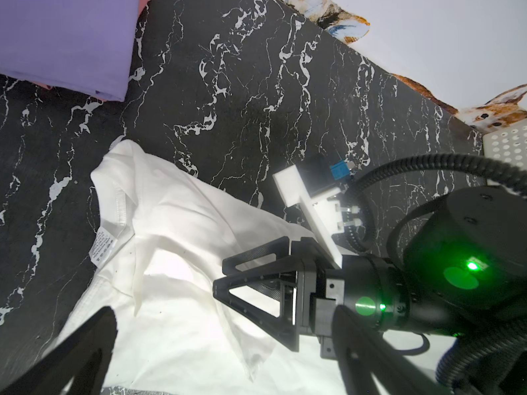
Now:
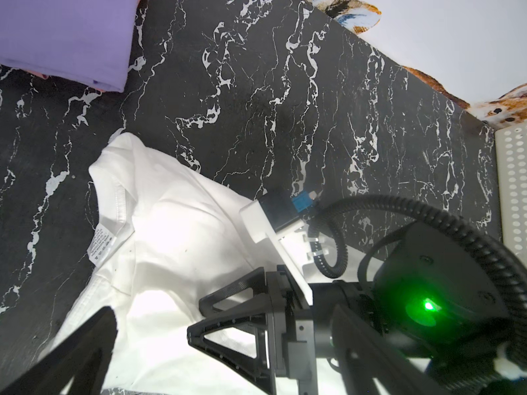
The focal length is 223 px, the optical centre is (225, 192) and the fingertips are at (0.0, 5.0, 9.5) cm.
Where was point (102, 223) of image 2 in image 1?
[103, 226]
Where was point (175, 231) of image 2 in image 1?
[173, 233]
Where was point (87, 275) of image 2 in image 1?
[89, 276]
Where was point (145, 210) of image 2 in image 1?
[144, 213]
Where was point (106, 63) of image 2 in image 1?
[107, 73]
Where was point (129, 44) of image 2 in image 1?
[129, 55]
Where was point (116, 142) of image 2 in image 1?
[117, 149]
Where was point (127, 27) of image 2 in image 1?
[128, 38]
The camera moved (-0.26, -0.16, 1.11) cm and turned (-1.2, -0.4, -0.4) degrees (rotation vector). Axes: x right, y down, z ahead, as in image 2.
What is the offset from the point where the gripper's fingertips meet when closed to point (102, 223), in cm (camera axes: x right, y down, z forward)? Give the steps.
Same point in image 1: (103, 226)
Lens distortion: small
Corrected for the turn = (103, 226) rotated by (1.2, 0.4, 0.4) degrees = (105, 220)
Shift in x = 105 − 102 = 3 px, too small to triangulate
Depth by eye ≈ 22.8 cm
Right of the camera ≈ -12.5 cm
Down from the camera ≈ 3.0 cm
Offset = (right, down, depth) − fingertips = (-12.5, 3.0, 22.8) − (0.0, 5.0, 9.5) = (-12.5, -2.0, 13.3) cm
Would closing now pinch that exact spot? no
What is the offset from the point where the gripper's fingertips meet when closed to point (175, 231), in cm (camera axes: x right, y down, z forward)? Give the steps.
Same point in image 1: (173, 233)
Lens distortion: small
Corrected for the turn = (173, 233) rotated by (1.2, 0.4, 0.4) degrees = (175, 228)
Shift in y = 228 − 231 = -3 px, too small to triangulate
Depth by eye ≈ 24.5 cm
Right of the camera ≈ -5.4 cm
Down from the camera ≈ 4.0 cm
Offset = (right, down, depth) − fingertips = (-5.4, 4.0, 24.5) − (0.0, 5.0, 9.5) = (-5.4, -1.0, 15.0) cm
Would closing now pinch that exact spot? no
